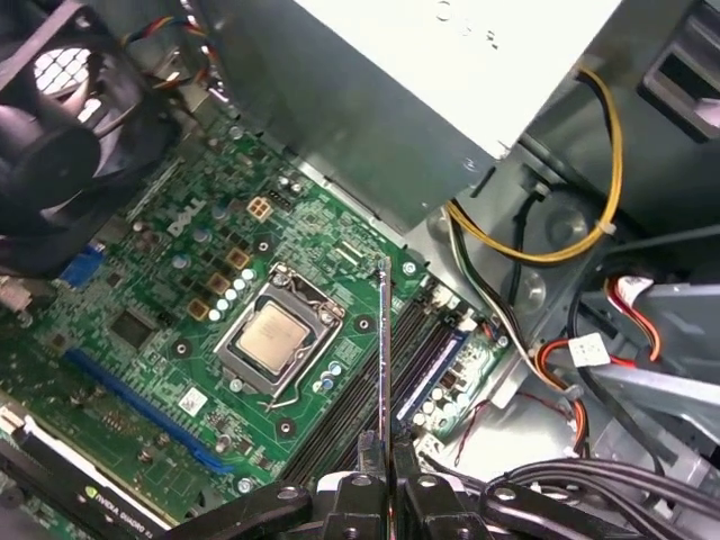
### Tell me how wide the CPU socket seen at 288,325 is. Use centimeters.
5.0 centimeters.

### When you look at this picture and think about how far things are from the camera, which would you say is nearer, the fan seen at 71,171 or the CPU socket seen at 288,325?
The fan.

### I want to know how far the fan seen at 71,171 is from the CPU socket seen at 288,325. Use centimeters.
13.1 centimeters.

